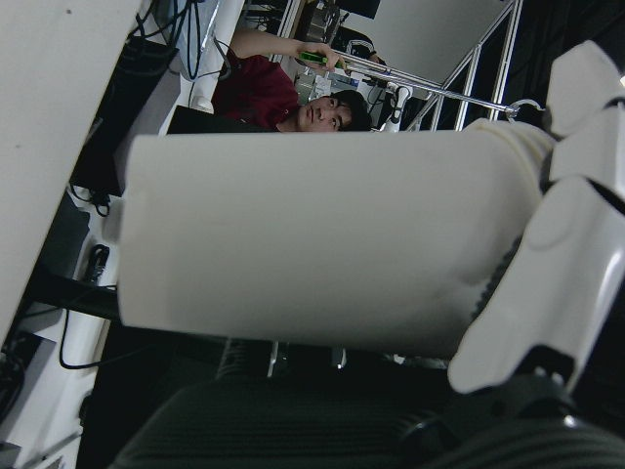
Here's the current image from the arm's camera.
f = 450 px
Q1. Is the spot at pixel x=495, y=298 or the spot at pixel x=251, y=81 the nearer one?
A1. the spot at pixel x=495, y=298

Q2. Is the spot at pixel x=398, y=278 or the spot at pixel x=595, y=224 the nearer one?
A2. the spot at pixel x=595, y=224

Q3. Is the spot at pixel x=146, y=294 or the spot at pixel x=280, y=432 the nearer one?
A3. the spot at pixel x=280, y=432

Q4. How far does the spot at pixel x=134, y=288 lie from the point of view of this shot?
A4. 4.9 in

